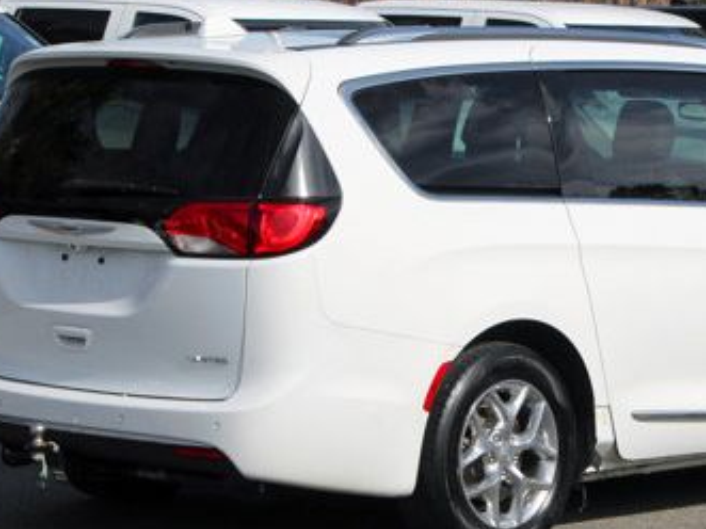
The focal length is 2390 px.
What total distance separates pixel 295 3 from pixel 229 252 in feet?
24.5

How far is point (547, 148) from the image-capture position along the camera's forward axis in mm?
8443

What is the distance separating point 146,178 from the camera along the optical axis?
7969 millimetres

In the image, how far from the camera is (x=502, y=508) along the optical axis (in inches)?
324

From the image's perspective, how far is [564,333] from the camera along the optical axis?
27.2 feet

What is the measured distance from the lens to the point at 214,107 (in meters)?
7.93

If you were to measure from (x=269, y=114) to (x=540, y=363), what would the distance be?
1.32 metres

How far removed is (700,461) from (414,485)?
1.53 meters

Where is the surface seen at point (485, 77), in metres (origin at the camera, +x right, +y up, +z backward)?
(0.46, 0.65, -8.38)

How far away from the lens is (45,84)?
8.47m

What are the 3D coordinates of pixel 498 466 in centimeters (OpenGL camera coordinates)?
(50, -69, -815)

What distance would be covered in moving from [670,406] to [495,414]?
85 centimetres

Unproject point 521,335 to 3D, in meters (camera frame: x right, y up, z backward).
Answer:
(0.59, -0.25, -8.28)

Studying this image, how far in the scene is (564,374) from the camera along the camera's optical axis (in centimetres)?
843

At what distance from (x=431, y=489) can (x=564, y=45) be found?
71.6 inches

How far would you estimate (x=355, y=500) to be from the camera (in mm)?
9014

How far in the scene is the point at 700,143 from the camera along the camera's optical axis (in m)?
8.94

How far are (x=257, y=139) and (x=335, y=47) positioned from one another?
560mm
